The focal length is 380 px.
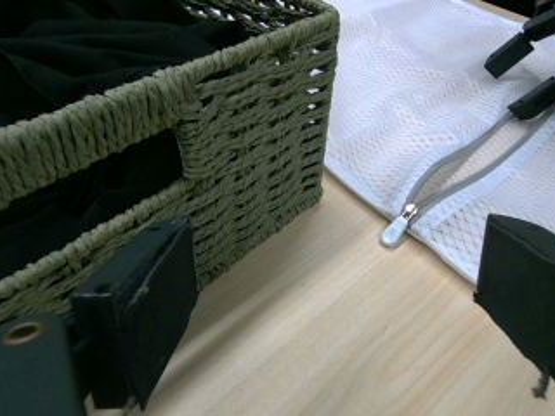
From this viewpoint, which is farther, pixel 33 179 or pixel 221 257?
pixel 221 257

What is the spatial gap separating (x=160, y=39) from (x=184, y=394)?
0.164 meters

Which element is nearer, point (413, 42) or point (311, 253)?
point (311, 253)

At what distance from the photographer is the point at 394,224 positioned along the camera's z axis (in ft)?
0.769

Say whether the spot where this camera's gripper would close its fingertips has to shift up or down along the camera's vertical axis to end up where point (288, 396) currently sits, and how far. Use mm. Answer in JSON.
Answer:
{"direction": "down", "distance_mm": 77}

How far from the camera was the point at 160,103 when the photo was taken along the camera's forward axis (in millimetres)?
124

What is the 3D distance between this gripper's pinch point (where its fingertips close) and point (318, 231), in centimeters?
12.1

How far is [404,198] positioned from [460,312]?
85 mm

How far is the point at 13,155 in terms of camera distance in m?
0.102

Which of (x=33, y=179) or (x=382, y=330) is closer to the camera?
(x=33, y=179)

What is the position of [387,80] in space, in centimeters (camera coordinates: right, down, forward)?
(10.5, -12.1, 34.8)

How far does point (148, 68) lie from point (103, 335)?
0.437ft

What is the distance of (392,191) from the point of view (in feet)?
0.848

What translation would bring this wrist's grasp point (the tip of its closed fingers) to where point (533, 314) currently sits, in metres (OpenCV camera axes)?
(0.034, 0.015, -0.039)

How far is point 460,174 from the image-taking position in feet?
0.886

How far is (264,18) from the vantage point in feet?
0.647

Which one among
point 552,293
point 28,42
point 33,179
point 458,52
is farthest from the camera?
point 458,52

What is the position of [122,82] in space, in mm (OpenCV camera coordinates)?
(-65, -53, 164)

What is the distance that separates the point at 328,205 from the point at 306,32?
12.0 cm

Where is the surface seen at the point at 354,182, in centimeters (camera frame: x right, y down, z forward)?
(5.5, -1.8, 26.3)

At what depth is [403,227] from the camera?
23.3 cm

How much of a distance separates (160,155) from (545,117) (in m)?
0.322

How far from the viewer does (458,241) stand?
228mm

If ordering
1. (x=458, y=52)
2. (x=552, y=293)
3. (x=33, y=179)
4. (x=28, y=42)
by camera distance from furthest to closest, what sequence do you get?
(x=458, y=52) → (x=28, y=42) → (x=33, y=179) → (x=552, y=293)

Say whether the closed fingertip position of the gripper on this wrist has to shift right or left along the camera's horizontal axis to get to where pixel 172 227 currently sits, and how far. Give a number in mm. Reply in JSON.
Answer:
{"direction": "left", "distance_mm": 44}

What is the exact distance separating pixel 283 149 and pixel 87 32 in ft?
0.351

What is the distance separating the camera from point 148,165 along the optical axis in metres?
0.152
